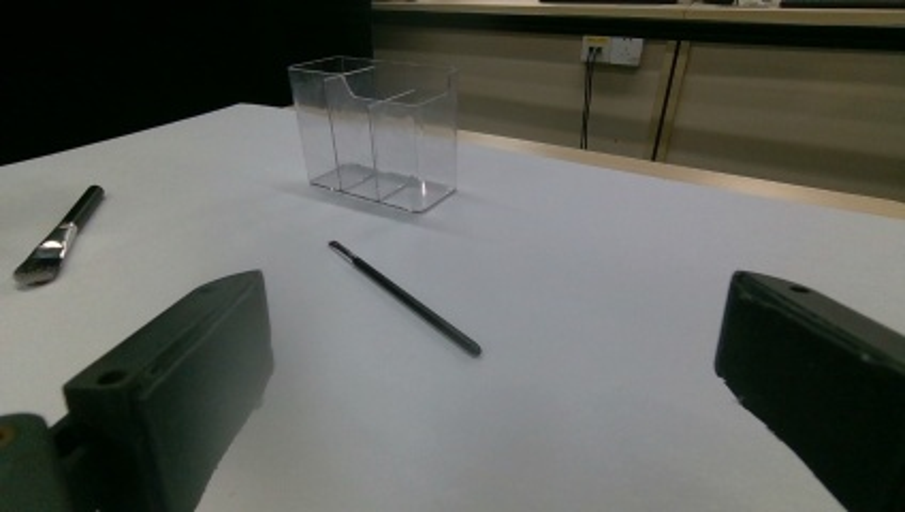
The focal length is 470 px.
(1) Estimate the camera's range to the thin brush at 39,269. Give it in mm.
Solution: Around 290 mm.
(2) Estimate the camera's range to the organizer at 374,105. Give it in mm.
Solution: Around 333 mm.
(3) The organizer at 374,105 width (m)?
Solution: Around 0.130 m.
